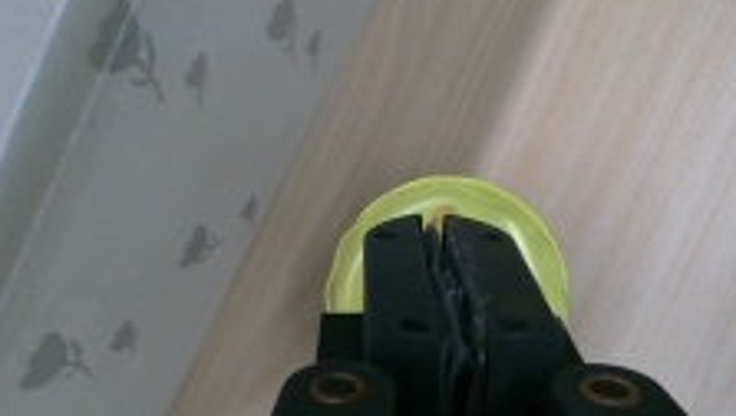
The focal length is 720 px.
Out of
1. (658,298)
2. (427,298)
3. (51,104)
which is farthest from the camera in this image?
(658,298)

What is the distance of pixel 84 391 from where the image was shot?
0.797 feet

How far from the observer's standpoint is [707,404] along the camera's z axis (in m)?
0.312

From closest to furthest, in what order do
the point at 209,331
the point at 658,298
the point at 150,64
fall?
the point at 150,64, the point at 658,298, the point at 209,331

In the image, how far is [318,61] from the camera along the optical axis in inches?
12.56

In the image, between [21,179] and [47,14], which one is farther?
[47,14]

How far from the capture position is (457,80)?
0.346 m

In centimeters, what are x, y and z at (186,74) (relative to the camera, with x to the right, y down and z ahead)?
(-5.5, -4.0, 21.8)

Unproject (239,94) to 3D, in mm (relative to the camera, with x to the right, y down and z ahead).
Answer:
(-46, -41, 259)

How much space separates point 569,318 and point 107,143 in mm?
220

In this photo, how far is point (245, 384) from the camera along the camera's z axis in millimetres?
346

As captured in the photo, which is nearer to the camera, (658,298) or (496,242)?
(496,242)

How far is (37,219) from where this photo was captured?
0.592ft

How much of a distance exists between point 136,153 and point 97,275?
4.1cm

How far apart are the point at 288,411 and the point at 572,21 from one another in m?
0.309

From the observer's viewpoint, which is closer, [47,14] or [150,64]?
[150,64]

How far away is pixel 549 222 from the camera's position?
1.091 feet

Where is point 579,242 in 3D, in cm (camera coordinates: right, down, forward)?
(9.7, 1.6, 32.9)

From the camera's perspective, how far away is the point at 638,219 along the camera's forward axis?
1.069 feet

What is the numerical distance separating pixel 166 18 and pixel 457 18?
0.186 meters

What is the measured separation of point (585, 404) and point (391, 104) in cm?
28.8

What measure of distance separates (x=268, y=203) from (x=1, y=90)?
0.163 meters

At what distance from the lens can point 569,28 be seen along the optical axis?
0.341 meters
